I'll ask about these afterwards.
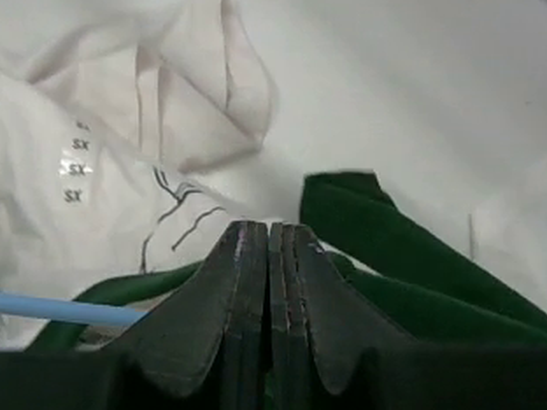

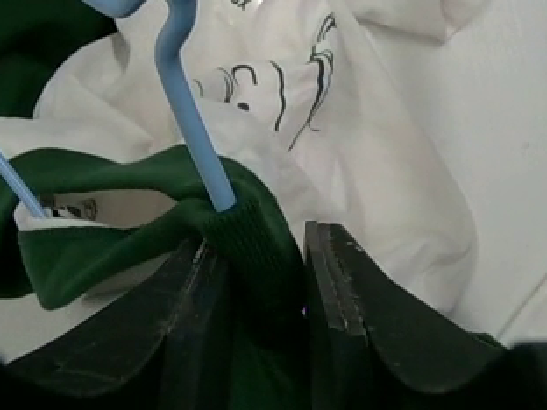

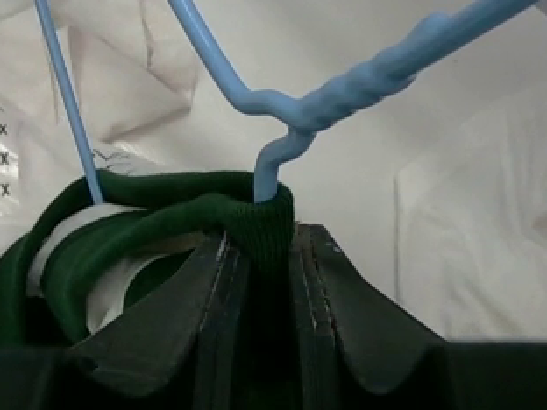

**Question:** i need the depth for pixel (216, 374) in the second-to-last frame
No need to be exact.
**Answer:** 11 cm.

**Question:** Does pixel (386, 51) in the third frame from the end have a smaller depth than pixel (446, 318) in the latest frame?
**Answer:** No.

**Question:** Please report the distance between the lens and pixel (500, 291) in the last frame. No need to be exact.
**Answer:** 46 cm.

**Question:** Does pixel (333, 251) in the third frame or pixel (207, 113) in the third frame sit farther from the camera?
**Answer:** Pixel (207, 113) in the third frame.

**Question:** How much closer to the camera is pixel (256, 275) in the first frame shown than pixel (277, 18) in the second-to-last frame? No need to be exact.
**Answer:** 28 cm.

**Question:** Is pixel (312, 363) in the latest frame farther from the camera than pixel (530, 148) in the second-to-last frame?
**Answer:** No.

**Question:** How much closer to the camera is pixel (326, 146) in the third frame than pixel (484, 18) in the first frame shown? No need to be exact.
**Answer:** 9 cm.

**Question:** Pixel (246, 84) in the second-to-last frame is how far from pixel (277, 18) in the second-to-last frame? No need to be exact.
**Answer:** 8 cm.

